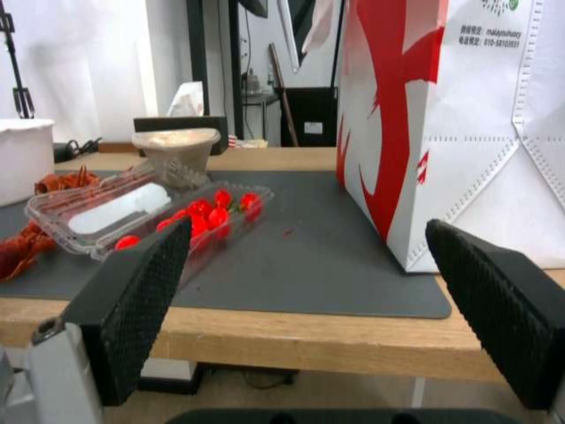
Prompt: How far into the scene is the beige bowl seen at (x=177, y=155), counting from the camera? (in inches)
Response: 18.2in

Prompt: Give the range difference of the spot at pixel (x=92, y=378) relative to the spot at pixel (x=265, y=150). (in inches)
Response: -29.5in

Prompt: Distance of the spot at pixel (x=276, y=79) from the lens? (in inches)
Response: 106.4in

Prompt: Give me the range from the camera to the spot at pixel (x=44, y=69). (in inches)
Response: 33.8in

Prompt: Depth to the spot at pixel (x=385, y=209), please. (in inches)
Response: 12.0in

